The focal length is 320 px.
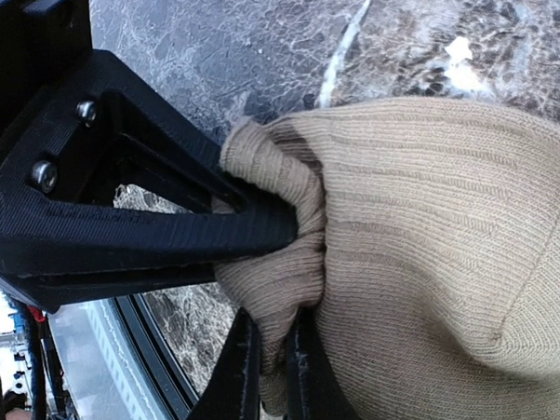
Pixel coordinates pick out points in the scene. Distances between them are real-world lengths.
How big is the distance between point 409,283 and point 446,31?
0.063m

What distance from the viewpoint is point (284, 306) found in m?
0.076

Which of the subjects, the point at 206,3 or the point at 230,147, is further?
the point at 206,3

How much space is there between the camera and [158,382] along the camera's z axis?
16.9 cm

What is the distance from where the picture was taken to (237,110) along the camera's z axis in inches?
4.49

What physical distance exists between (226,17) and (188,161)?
0.080m

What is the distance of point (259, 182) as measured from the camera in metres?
0.080

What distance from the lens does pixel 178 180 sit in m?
0.090

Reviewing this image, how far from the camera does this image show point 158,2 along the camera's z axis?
0.540 feet

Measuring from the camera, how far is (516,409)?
48mm

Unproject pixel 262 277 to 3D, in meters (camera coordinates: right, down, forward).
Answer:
(-0.004, 0.017, 0.078)

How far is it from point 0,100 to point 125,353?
8.01 inches

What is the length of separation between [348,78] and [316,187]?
0.107 ft

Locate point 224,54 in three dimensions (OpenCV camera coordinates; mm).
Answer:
(-22, -64, 119)

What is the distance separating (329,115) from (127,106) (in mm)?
55

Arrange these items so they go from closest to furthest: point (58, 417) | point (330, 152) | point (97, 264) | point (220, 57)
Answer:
point (97, 264)
point (330, 152)
point (220, 57)
point (58, 417)

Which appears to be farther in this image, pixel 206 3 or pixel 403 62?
pixel 206 3

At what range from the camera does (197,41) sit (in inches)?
5.23

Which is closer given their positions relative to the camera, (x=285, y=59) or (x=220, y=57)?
(x=285, y=59)

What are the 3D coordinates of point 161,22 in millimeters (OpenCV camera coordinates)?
(-70, -112, 159)

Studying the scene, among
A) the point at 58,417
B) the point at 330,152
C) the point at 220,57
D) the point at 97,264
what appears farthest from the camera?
the point at 58,417

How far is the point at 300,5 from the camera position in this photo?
93 millimetres

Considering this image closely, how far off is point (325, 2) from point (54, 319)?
2.028 ft
